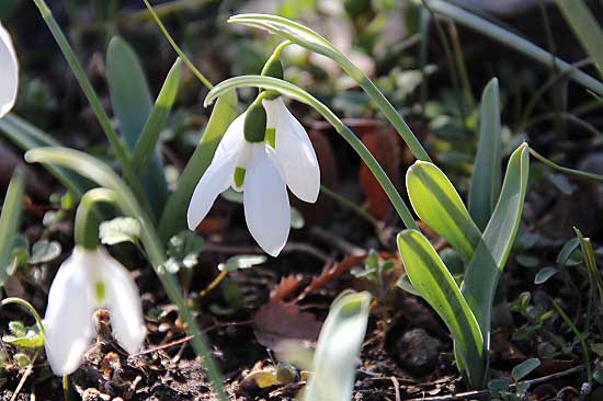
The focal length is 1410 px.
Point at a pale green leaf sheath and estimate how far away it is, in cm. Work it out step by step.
Location: (444, 301)
Opposite edges: (406, 230), (482, 380)
Span in pixels = √((482 - 406)² + (380 - 230)²) = 168 px
Real span ≈ 3.5 cm
Depth = focal length × real span / span in pixels = 1410 × 3.5 / 168 = 29.4 cm
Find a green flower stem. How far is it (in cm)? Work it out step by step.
Location: (332, 119)
Opposite edges: (242, 76), (416, 225)
Span in pixels = √((416 - 242)² + (225 - 76)²) = 229 px
Real span ≈ 4.6 cm
Depth = focal length × real span / span in pixels = 1410 × 4.6 / 229 = 28.3 cm
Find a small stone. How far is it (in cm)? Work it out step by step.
Location: (418, 352)
Opposite edges: (413, 329), (423, 375)
Span in pixels = √((423 - 413)² + (375 - 329)²) = 47 px
Real span ≈ 1.1 cm
Depth = focal length × real span / span in pixels = 1410 × 1.1 / 47 = 33.0 cm
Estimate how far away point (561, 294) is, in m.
0.352
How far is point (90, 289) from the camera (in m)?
0.254
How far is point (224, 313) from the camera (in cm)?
35.1
